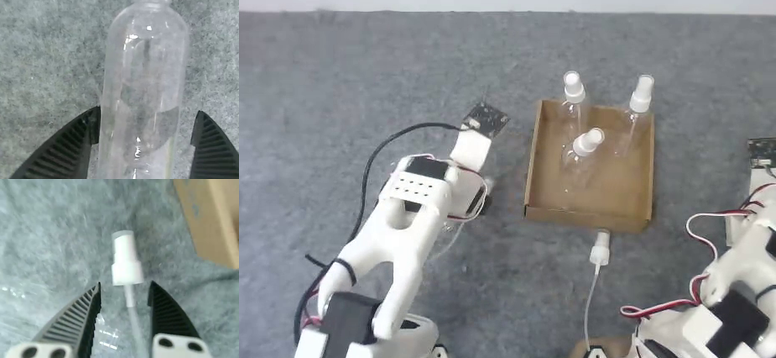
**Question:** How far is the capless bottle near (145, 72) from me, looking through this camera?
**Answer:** 12.6 cm

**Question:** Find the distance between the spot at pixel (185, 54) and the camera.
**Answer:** 13.6 cm

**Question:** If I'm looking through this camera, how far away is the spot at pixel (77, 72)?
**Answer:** 13.9 cm

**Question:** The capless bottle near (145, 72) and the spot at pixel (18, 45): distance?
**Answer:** 7.2 cm

